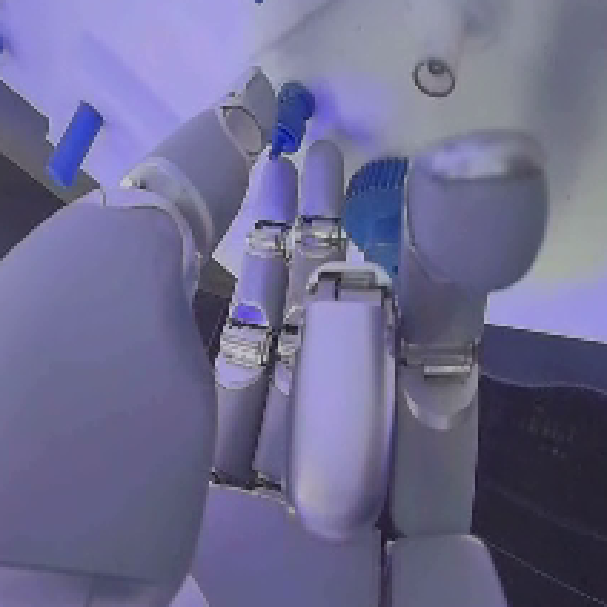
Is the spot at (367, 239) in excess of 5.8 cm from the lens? Yes.
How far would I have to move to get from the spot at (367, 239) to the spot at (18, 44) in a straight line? 21.5 cm.
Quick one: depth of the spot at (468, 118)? 9.9 cm.
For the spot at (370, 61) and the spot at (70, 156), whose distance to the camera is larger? The spot at (70, 156).
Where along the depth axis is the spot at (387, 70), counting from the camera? 9.7 cm.
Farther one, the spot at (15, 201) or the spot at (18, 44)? The spot at (15, 201).
